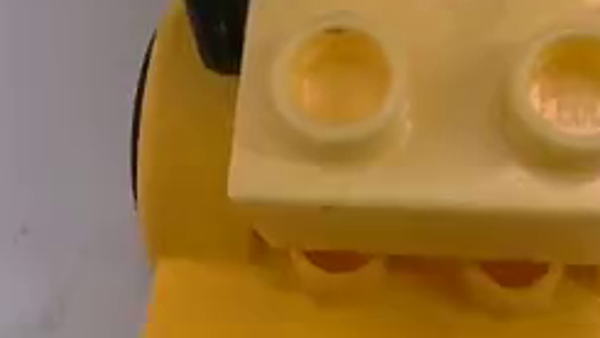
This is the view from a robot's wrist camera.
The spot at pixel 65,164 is 0.0 inches above the tabletop.
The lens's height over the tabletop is 4.3 inches.
